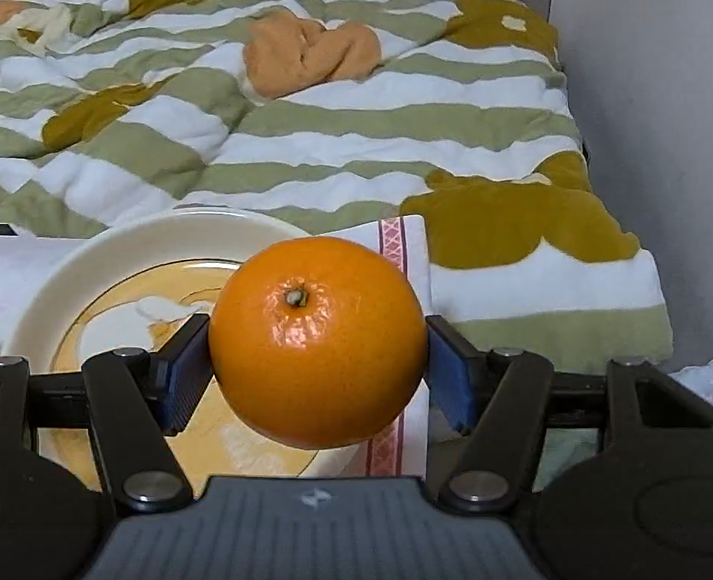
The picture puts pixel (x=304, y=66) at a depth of 0.782 metres.
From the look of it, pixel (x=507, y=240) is 0.469 metres from the camera.
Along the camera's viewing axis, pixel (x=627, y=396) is 0.081 metres out.
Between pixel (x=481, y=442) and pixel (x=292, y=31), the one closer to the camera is pixel (x=481, y=442).
